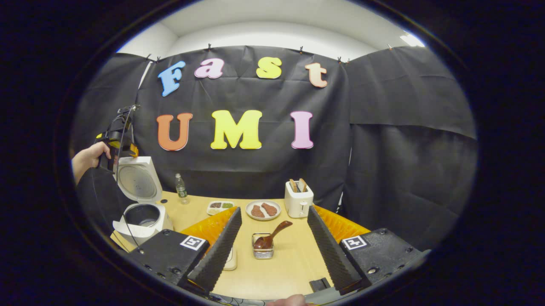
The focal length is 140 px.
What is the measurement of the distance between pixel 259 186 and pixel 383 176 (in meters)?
0.910

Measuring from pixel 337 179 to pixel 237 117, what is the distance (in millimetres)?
983

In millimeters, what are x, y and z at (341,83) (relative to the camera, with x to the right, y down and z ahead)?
(643, -777, 999)

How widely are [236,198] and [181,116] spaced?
2.668 feet

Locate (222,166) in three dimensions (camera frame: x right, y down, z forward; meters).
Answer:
(-0.358, 0.085, 0.903)

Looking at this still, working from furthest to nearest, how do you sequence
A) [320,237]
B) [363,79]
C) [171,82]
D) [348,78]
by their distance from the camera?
[348,78] → [363,79] → [171,82] → [320,237]

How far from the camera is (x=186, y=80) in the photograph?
760mm

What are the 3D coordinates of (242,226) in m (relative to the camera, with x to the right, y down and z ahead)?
(-0.151, 0.392, 0.573)

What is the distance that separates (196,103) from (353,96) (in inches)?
51.59

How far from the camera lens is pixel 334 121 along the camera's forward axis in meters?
1.021

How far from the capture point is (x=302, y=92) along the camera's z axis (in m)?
0.964

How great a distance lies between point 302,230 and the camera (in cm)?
55.0

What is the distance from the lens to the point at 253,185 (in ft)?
3.130

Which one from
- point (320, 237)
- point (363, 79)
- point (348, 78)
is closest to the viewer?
point (320, 237)

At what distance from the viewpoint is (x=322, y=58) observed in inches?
37.81

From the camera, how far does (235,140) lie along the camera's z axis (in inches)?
36.06

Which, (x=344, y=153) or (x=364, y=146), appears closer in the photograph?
(x=364, y=146)

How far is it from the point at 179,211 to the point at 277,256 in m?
0.614

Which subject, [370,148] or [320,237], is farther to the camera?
[370,148]

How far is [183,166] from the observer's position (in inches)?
33.38

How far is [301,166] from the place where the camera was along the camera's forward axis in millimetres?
1010

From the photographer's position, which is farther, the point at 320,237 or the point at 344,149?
the point at 344,149

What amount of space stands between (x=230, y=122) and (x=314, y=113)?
0.635 metres
